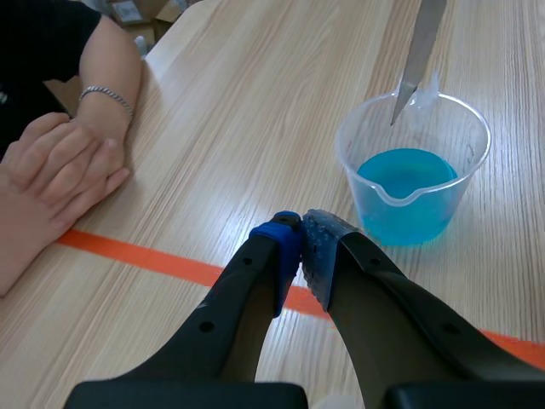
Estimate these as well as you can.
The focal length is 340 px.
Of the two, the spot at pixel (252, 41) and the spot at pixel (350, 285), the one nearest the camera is the spot at pixel (350, 285).
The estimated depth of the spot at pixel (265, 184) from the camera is 34 centimetres.
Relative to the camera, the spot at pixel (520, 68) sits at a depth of 34 centimetres.
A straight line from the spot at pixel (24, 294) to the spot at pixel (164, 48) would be 44 centimetres long.
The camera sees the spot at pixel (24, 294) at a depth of 34 centimetres.
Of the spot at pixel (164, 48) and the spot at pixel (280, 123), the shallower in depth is the spot at pixel (280, 123).
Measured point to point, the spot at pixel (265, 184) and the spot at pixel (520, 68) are 29 centimetres apart.
